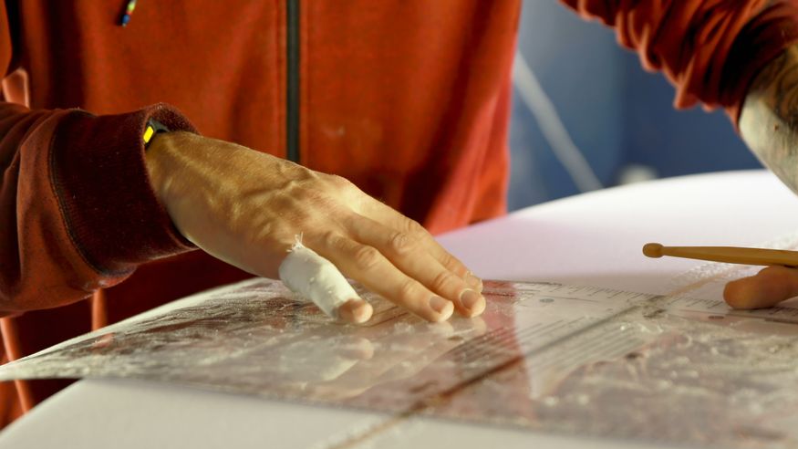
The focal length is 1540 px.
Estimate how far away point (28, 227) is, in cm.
84.5
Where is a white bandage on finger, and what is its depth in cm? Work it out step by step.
Pixel: (316, 279)
Edge pixels: (287, 255), (344, 302)
Apparent size = √((344 - 287)² + (302 - 255)²) = 74 px
True size ≈ 3.8 cm
Distance = focal length × true size / apparent size = 1540 × 3.8 / 74 = 79.1 cm
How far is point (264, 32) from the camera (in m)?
1.106
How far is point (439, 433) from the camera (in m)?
0.658
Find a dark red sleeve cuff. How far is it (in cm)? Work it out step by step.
Pixel: (112, 189)
Edge pixels: (98, 116), (128, 272)
Apparent size = √((128 - 98)² + (272 - 116)²) = 159 px
True size ≈ 8.6 cm
Distance = focal length × true size / apparent size = 1540 × 8.6 / 159 = 83.3 cm
